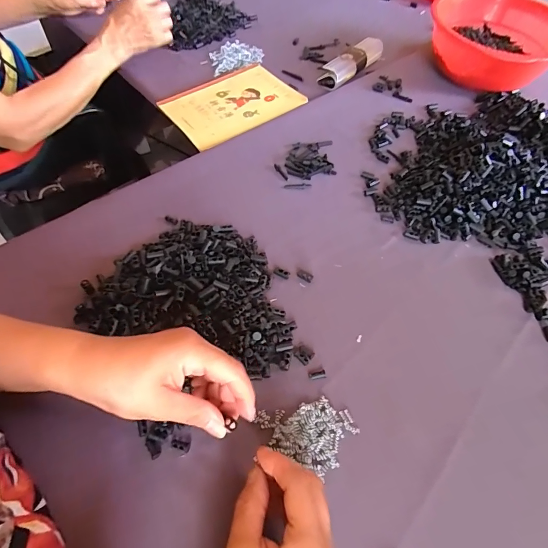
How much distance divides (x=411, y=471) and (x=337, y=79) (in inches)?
24.21

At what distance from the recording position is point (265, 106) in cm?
58.8

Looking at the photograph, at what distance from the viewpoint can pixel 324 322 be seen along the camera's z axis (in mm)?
381

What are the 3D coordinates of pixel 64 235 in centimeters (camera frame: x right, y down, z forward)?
(-26.0, -4.8, 43.0)

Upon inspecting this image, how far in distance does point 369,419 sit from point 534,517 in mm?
156

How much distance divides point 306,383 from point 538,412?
0.761 feet

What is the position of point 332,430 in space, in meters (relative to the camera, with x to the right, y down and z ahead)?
(0.054, 0.145, 0.321)

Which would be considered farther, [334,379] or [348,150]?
[348,150]

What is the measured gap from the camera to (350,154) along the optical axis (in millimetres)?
520

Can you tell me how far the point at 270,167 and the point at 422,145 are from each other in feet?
0.79

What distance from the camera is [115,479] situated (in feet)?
0.97

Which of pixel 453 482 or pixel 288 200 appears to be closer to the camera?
pixel 453 482

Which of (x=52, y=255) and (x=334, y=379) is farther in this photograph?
(x=52, y=255)

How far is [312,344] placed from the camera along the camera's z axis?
0.36 metres

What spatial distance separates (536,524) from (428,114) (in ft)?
1.84

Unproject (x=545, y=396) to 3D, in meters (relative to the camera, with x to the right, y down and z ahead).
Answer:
(0.277, 0.125, 0.352)

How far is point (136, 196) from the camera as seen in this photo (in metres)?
0.46

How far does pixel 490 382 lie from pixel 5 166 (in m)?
0.85

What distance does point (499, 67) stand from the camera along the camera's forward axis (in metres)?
0.55

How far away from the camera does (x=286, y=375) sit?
0.35 m

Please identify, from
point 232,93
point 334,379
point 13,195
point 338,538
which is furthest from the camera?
point 13,195

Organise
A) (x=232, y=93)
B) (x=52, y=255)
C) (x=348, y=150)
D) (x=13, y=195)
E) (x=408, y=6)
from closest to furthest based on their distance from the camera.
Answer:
(x=52, y=255), (x=348, y=150), (x=232, y=93), (x=13, y=195), (x=408, y=6)

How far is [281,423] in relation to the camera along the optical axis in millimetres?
321
